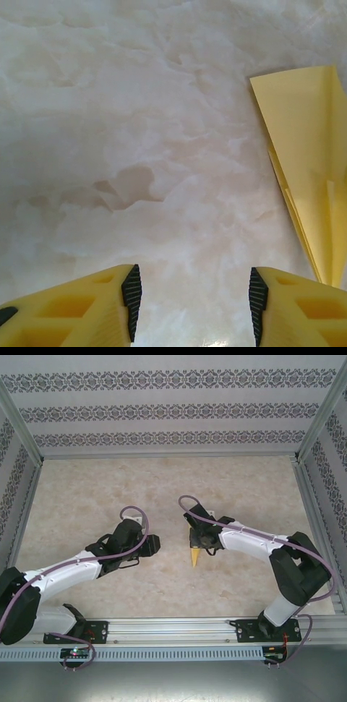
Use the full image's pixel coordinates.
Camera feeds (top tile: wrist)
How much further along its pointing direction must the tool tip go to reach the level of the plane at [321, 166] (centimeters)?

16.9 cm

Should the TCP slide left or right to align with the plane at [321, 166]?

right

